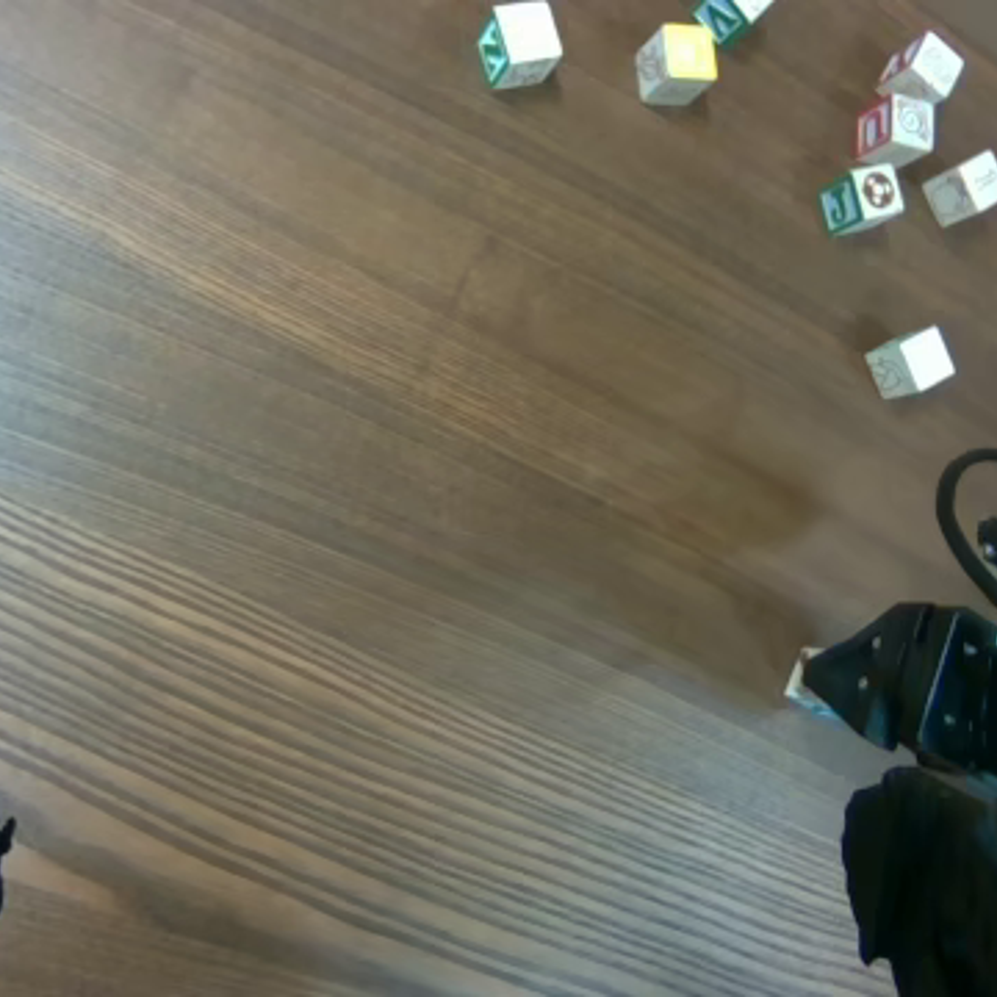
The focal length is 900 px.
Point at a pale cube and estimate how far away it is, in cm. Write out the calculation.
Pixel: (519, 42)
Opposite edges: (480, 45), (560, 45)
Size in pixels = 560 - 480 = 80 px
Physical size ≈ 4.1 cm
Depth = focal length · physical size / size in pixels = 900 · 4.1 / 80 = 46.1 cm
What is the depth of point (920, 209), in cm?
55.7
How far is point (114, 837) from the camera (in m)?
0.398
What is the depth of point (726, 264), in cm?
51.2
